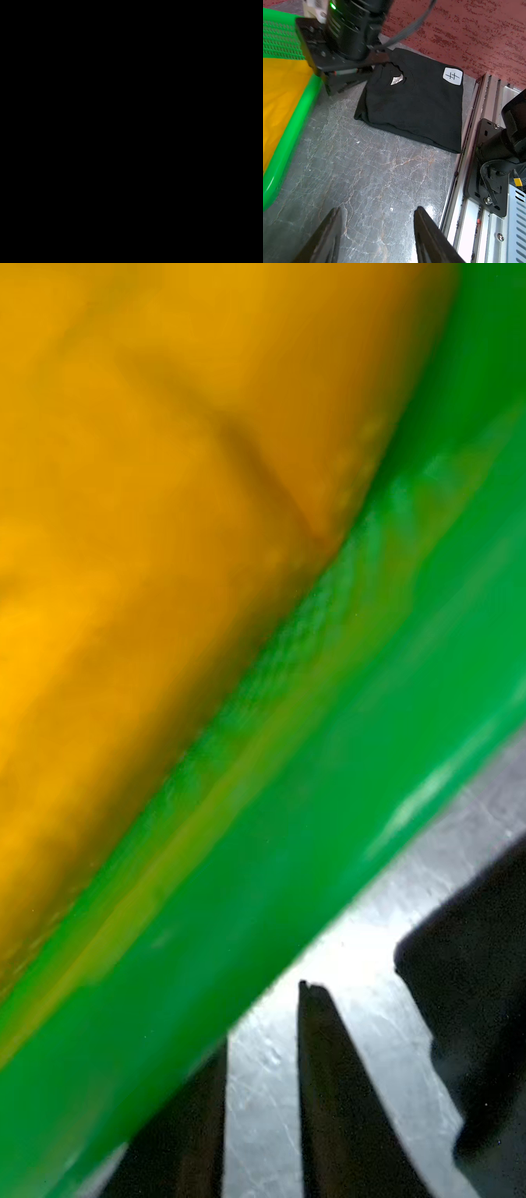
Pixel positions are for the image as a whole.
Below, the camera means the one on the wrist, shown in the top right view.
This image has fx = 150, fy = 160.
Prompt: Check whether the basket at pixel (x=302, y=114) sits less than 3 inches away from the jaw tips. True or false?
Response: False

